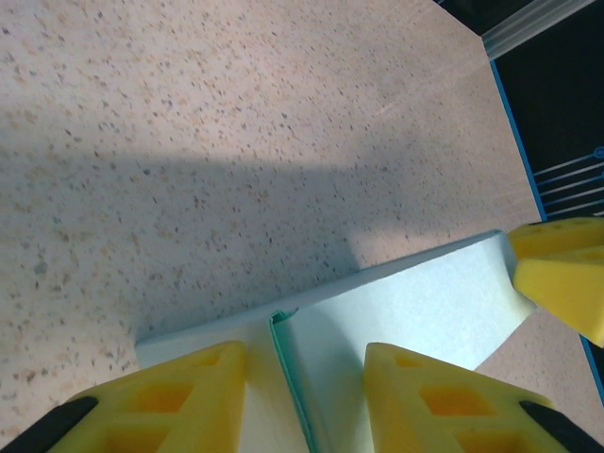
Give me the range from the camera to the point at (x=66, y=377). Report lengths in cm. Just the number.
13.7
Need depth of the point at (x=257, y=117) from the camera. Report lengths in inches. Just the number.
9.4
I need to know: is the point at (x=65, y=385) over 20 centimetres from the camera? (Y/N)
N
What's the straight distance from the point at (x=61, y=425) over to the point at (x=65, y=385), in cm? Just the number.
10.0
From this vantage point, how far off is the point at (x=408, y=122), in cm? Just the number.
37.2
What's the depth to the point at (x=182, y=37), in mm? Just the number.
217
